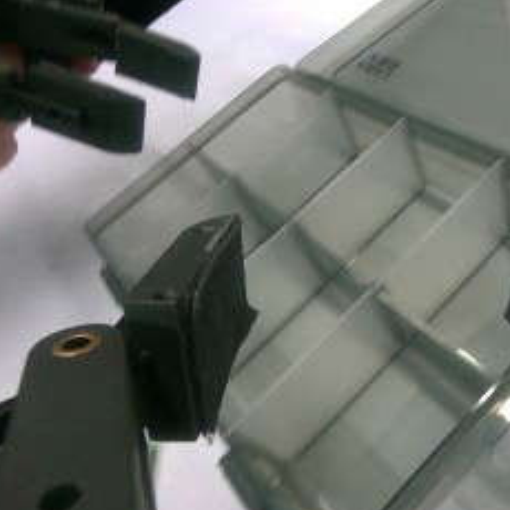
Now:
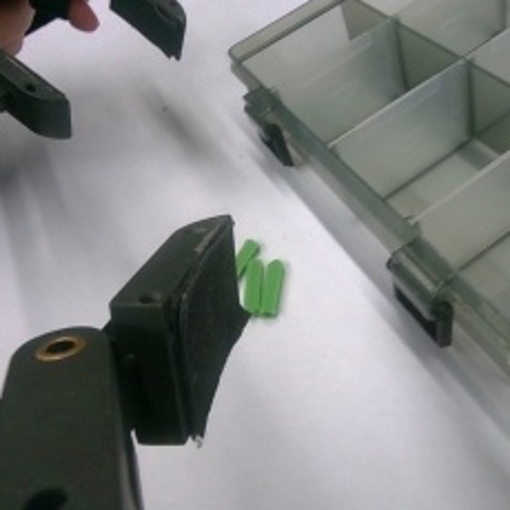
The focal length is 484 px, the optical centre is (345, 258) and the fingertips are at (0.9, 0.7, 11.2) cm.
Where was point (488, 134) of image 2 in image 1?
[341, 278]
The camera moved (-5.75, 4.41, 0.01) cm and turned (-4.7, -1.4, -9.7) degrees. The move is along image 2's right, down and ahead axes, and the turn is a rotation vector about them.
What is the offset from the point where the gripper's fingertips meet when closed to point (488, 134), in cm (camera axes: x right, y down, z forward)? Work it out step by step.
In image 1: (341, 278)
Lens distortion: small
With the camera's turn undone = (341, 278) rotated by (4.7, 1.4, 9.7) degrees = (353, 239)
Shift in x = 353 - 488 = -135 px
Pixels from centre = 353 - 345 = 8 px
Depth = (focal length * move right - pixels from centre * move ahead) / shift = (484 * (-5.75) - 8 * 0.01) / (-135) = (-2783 - 0.08) / (-135) = -2783.08 / (-135) = 20.6 cm
Right of the camera = (x - centre x) * depth / focal length = (488 - 345) * 20.6 / 484 = 6.1 cm
Down from the camera = (y - centre y) * depth / focal length = (134 - 258) * 20.6 / 484 = -5.3 cm
Offset = (right, down, depth) - fingertips = (6.1, -5.3, 20.6) - (0.9, 0.7, 11.2) = (5.2, -6.0, 9.4) cm
Between the fingers? no
